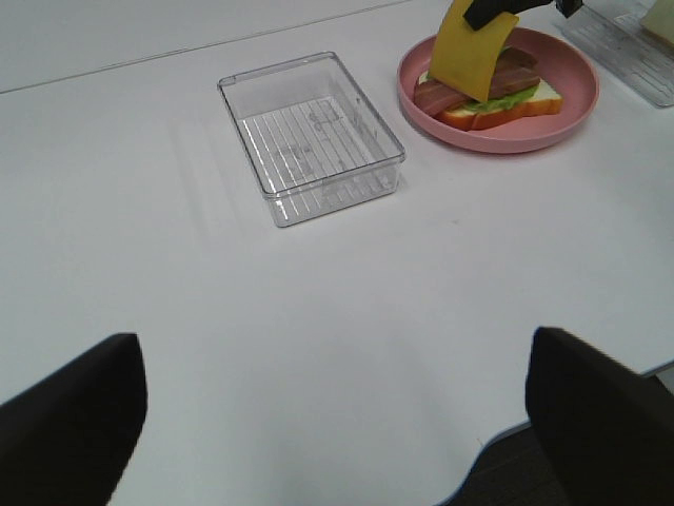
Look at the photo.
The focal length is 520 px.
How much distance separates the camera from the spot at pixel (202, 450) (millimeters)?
349 millimeters from the camera.
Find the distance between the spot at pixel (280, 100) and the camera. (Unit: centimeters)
58.8 centimeters.
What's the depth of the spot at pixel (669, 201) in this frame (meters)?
Looks like 0.475 meters.
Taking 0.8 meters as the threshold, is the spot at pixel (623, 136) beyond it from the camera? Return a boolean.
False
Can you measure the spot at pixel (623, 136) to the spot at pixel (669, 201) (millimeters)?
Approximately 93 millimeters.
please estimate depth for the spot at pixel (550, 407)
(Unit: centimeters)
Its depth is about 11.0 centimeters.
